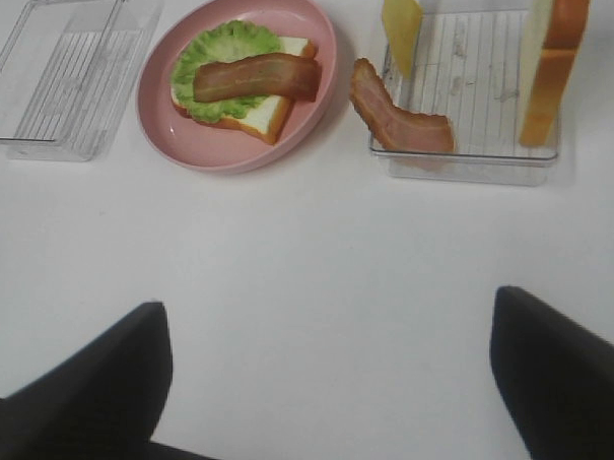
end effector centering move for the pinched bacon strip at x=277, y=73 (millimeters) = 32 left; 13 up
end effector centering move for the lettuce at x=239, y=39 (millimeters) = 72 left; 39 up
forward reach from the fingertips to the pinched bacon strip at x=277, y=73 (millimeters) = 366
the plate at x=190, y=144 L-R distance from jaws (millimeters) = 118 left
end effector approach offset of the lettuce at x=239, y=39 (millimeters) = 420
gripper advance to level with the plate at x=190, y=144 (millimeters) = 373
